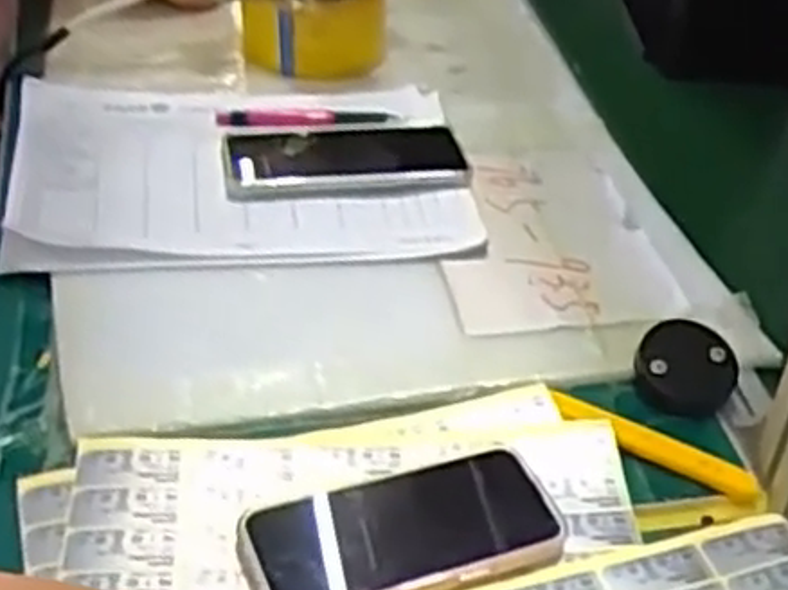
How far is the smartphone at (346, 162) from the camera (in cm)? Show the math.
Opposite edges: (224, 168), (465, 157)
Physical span parallel to the image plane ~ 16.8 cm
Span in the image = sqrt((465 - 224)**2 + (168 - 157)**2) = 241 px
Focal length ~ 1180 px
Depth = focal length * physical span / span in the image = 1180 * 16.8 / 241 = 82.3 cm
